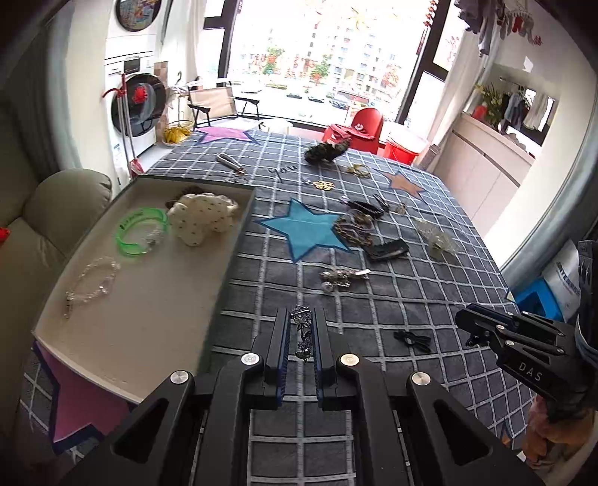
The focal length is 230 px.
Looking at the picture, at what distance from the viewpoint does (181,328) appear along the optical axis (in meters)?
0.193

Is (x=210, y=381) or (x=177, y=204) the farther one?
(x=177, y=204)

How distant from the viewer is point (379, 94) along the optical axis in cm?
170.7

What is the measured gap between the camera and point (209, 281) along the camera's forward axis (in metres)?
0.233

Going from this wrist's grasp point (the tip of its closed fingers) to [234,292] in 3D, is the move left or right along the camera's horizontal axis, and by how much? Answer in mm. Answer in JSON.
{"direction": "left", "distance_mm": 70}

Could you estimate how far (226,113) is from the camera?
1.470 meters

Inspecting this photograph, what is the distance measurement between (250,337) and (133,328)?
0.398ft

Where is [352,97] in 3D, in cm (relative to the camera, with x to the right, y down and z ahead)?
(48.0, -148.7, 175.5)

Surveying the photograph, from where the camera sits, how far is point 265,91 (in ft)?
5.713

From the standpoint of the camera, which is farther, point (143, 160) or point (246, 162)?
point (143, 160)

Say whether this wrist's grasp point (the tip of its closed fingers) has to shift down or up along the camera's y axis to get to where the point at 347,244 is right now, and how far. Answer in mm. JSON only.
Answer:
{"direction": "up", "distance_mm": 51}

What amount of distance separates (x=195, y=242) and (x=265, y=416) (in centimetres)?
20.2

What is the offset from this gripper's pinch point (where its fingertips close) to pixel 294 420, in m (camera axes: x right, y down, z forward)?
(-0.005, 0.105, 0.029)

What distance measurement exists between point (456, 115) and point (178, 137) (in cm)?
256.1

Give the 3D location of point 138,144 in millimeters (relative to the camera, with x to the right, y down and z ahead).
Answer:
(-1303, -895, 1349)

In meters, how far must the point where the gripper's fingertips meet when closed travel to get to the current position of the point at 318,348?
0.043

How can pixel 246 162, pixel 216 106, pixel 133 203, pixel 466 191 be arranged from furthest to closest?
pixel 466 191 → pixel 216 106 → pixel 246 162 → pixel 133 203

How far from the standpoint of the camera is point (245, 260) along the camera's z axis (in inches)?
10.52

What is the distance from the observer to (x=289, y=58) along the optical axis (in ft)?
4.935

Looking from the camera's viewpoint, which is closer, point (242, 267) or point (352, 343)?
point (352, 343)

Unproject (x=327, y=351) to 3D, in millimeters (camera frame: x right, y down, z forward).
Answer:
(10, 38, 85)

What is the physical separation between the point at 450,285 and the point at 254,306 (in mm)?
291

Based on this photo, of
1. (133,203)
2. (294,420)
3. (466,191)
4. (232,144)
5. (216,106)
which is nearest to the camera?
(294,420)

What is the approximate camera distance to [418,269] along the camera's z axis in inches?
12.41

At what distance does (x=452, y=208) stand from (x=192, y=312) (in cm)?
62.0

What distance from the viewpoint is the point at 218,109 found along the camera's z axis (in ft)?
4.616

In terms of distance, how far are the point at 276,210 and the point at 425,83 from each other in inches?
90.15
